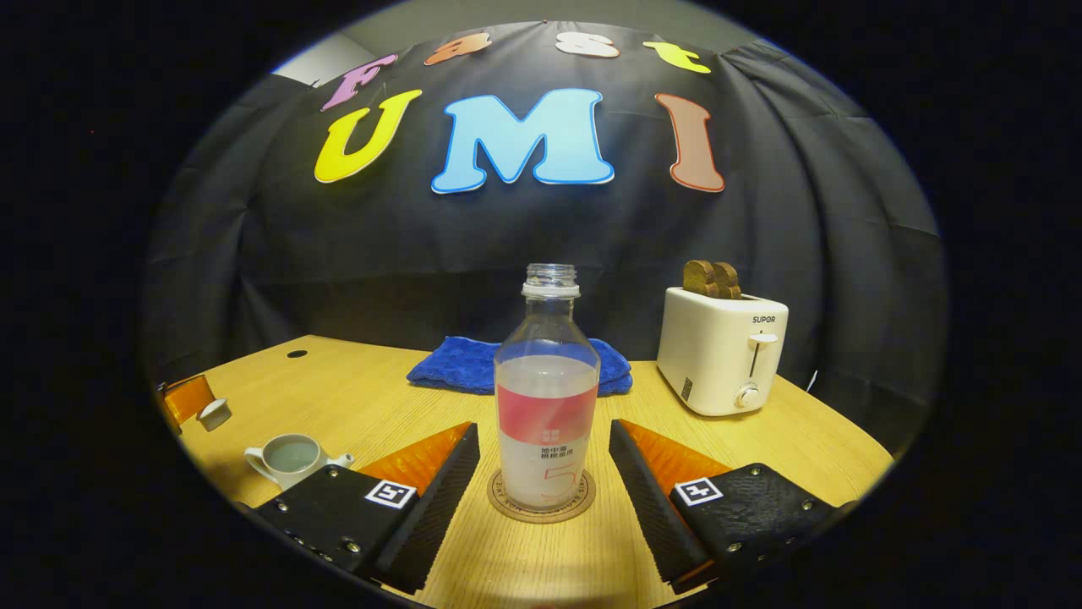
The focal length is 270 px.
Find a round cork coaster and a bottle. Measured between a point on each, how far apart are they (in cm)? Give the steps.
Round cork coaster: at (561, 514), depth ≈ 15.1 cm
Bottle: at (546, 362), depth ≈ 12.8 cm
Gap across the image ≈ 14.9 cm
Depth gap = 15.1 − 12.8 = 2.3 cm
Straight-line distance = √(gap across the image² + depth gap²) = √(14.9² + 2.3²) = 15.1 cm
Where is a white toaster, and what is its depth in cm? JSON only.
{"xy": [723, 335], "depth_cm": 25.4}
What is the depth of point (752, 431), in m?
0.22
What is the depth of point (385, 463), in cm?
8.7
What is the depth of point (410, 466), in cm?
9.0
